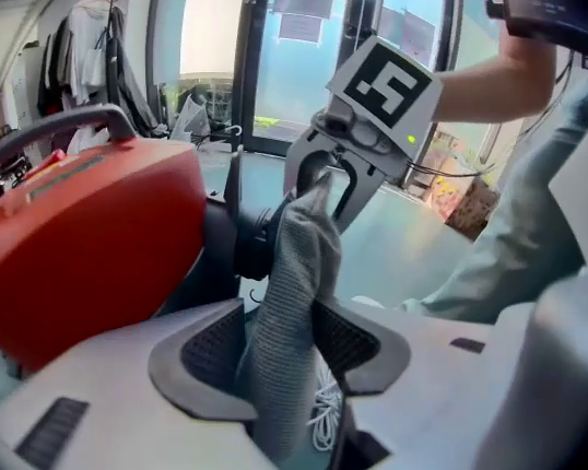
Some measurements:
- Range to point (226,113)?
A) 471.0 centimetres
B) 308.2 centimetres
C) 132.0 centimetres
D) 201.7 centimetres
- C
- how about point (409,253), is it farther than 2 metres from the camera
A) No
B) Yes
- A
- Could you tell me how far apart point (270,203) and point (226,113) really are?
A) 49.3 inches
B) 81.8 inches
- A
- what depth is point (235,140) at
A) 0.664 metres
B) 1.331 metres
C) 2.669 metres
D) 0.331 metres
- B
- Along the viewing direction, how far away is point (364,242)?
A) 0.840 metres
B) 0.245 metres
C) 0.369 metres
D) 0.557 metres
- A
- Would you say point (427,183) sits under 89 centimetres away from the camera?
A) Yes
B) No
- B
